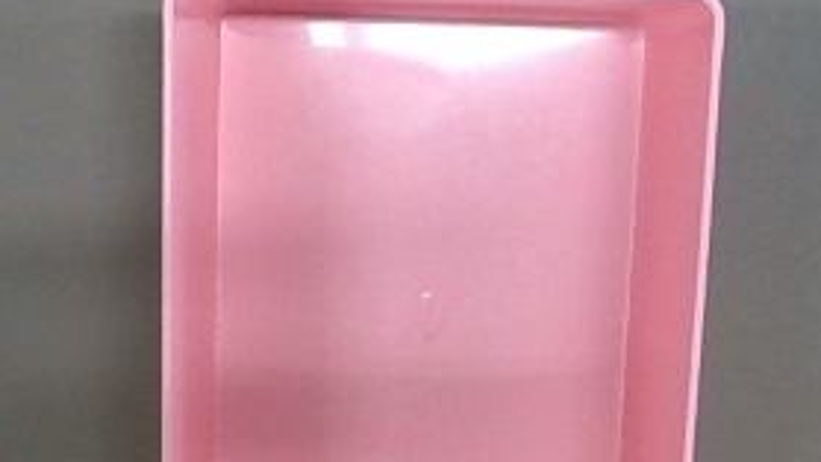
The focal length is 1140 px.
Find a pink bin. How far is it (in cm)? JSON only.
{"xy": [439, 189], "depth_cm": 59.7}
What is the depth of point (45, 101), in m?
0.593
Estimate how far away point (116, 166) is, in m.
0.597
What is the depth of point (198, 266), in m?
0.575
